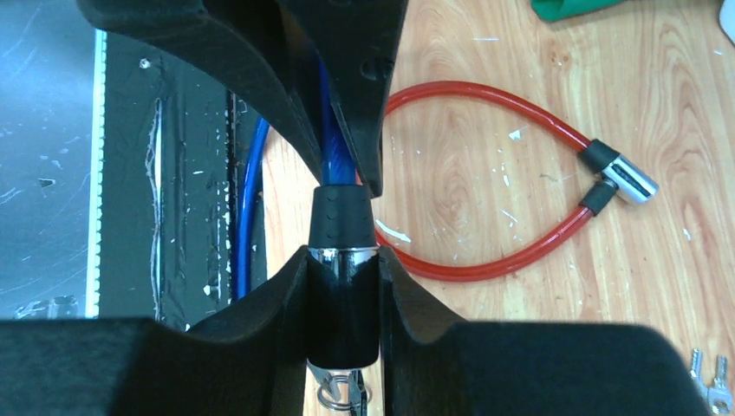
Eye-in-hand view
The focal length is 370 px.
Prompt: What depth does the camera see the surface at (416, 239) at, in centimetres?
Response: The camera is 31.6 cm from the surface at (416, 239).

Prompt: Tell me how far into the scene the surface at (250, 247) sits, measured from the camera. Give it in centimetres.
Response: It's roughly 32.8 cm from the lens.

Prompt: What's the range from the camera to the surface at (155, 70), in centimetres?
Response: The surface at (155, 70) sits about 34.7 cm away.

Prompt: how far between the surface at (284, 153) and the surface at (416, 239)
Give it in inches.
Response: Roughly 5.5 in in a straight line.

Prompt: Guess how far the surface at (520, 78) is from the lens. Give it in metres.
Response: Its depth is about 0.331 m.

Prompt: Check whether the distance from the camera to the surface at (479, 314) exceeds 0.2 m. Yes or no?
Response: Yes.

